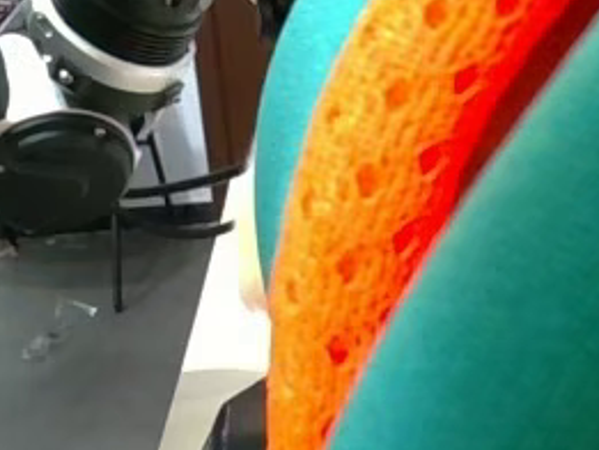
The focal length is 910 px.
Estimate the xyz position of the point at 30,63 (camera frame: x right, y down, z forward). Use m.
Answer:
(-0.104, -0.062, 0.356)

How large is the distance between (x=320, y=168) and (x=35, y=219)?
0.331 m

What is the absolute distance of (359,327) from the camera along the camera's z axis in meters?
0.063

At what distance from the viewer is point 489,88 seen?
62 millimetres

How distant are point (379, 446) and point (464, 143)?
2.1cm

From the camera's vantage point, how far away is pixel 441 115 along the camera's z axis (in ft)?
0.207

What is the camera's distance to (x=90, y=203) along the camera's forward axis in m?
0.377

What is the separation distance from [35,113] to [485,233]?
0.324 meters

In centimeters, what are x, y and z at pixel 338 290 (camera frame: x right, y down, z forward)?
(0.3, 0.5, 6.3)

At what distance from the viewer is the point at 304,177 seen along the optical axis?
0.064 meters

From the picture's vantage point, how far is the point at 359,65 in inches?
2.47

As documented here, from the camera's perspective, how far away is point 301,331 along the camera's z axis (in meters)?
0.064

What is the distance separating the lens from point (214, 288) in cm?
59.1

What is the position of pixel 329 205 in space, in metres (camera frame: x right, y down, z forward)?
(0.002, -0.001, 0.063)

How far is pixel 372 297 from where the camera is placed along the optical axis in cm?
6.3

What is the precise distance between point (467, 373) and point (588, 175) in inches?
0.52
